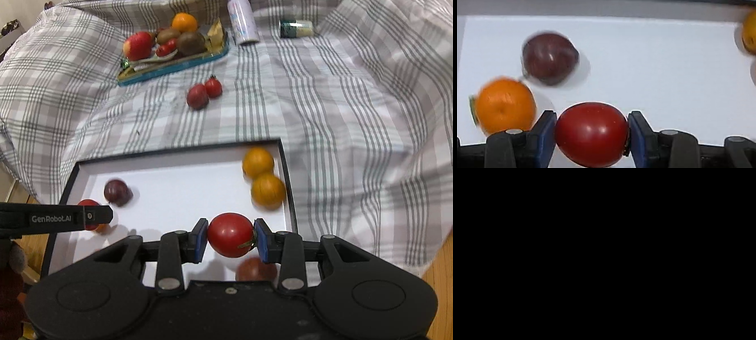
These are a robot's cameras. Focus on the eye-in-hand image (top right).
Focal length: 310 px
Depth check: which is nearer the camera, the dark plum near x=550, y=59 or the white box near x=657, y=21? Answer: the dark plum
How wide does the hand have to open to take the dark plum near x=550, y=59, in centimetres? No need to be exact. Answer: approximately 4 cm
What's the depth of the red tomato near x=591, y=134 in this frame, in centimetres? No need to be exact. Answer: approximately 13 cm
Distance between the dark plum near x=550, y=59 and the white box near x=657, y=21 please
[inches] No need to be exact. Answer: approximately 4 in
